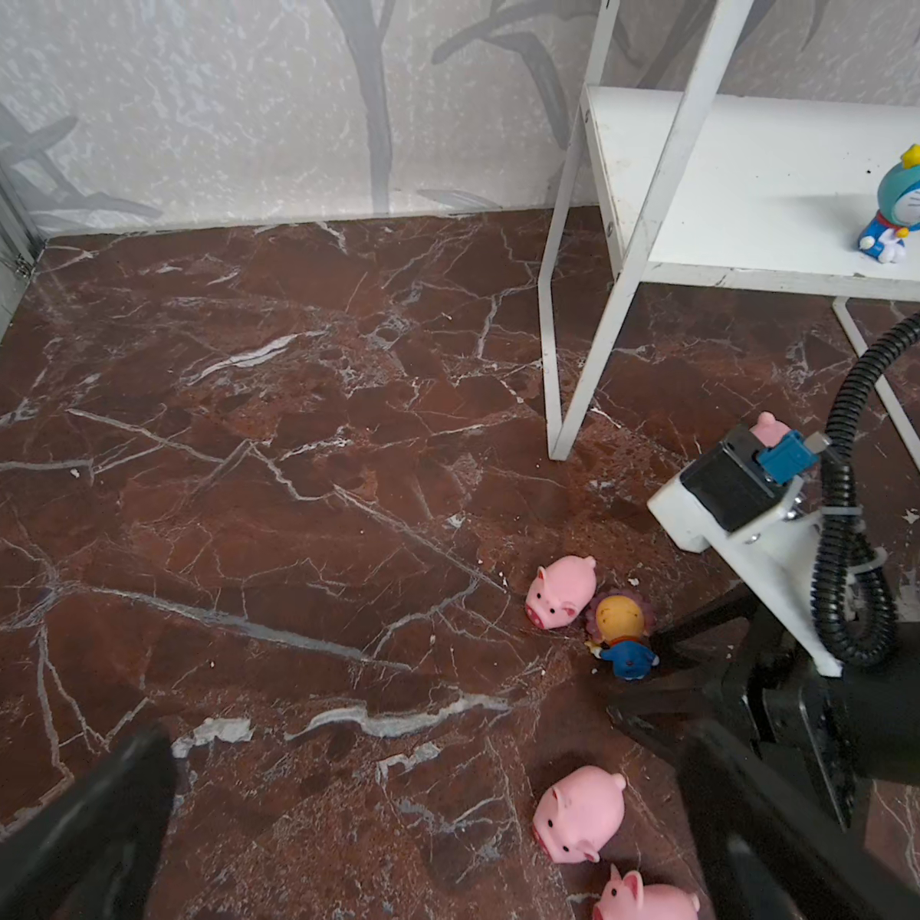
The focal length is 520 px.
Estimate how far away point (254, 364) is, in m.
0.445
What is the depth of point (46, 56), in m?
0.458
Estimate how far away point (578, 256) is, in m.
0.538
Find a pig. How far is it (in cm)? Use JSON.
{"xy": [579, 809], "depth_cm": 25.0}
